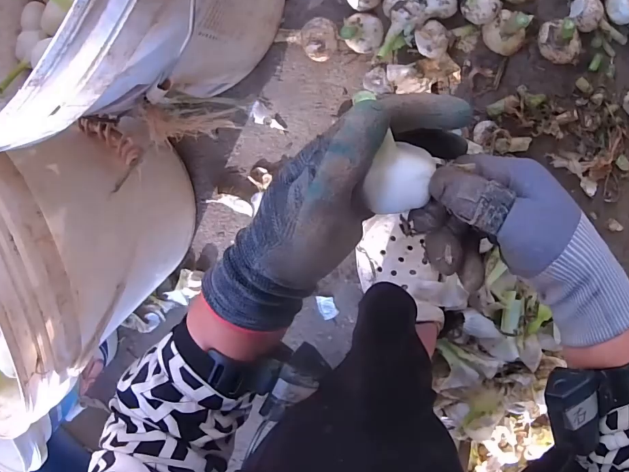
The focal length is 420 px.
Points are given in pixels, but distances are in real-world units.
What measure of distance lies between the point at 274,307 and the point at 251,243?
49 mm

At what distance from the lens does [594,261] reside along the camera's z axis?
0.208 m

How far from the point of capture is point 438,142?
24.6 centimetres

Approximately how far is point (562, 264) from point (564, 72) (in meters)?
0.369

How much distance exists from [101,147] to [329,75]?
0.287 meters

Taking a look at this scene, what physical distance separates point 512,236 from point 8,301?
0.333 meters

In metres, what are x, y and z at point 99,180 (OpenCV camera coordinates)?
(-0.214, -0.050, 0.375)

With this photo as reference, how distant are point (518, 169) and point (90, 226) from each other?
0.344 m

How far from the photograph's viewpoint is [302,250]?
21.7cm

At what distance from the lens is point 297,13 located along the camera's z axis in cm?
47.7

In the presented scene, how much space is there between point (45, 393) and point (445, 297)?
1.446ft

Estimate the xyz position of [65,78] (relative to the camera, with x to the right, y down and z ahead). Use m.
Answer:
(-0.142, -0.083, 0.192)

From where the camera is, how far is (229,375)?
0.277 m

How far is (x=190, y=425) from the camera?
0.951ft

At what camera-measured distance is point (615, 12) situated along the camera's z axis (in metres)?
0.371

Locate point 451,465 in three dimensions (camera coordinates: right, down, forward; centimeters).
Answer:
(8.3, 15.0, 23.1)

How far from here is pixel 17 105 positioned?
0.592ft

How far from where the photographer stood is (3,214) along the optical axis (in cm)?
25.1
